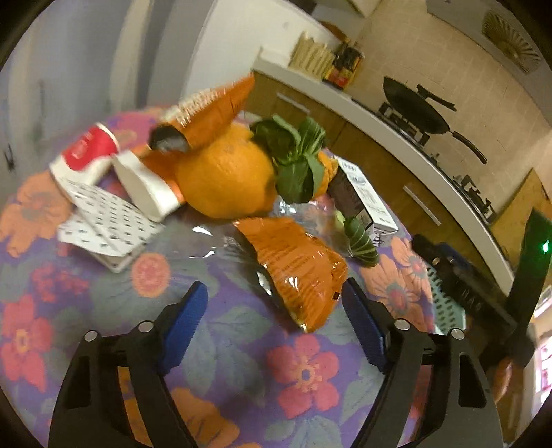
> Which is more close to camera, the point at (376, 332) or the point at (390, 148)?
the point at (376, 332)
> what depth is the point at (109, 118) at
23.1 cm
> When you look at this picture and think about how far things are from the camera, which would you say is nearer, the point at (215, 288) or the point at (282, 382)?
the point at (282, 382)
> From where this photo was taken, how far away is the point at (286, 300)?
14.5 cm
